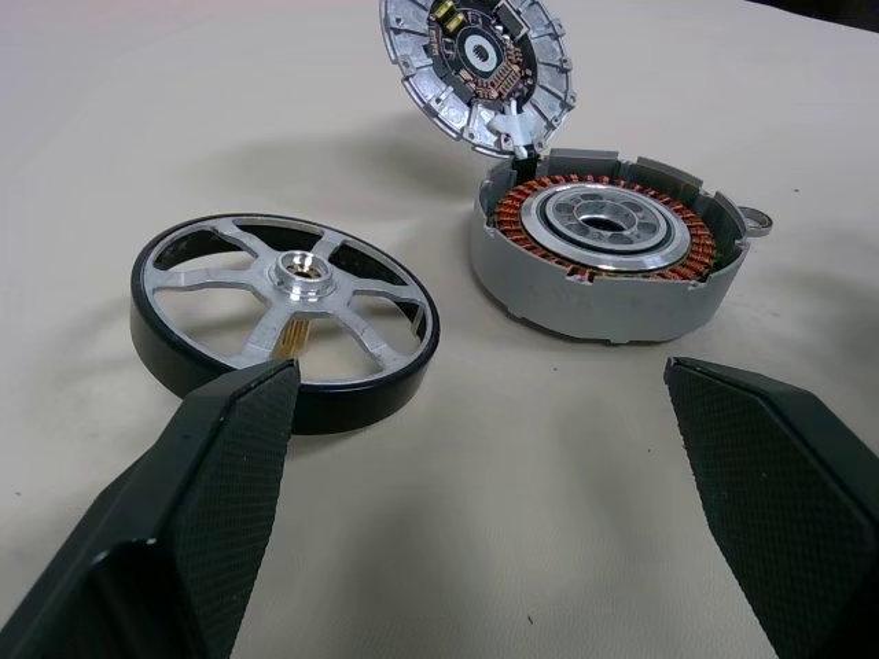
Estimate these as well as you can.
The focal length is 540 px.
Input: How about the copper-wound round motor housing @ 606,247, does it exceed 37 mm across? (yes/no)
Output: Yes.
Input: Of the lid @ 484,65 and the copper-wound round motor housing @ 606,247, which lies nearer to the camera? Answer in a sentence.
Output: Between the copper-wound round motor housing @ 606,247 and the lid @ 484,65, the nearer to the camera turns out to be the copper-wound round motor housing.
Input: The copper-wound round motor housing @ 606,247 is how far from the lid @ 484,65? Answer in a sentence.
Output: From the lid @ 484,65 to the copper-wound round motor housing @ 606,247 it is 99 mm.
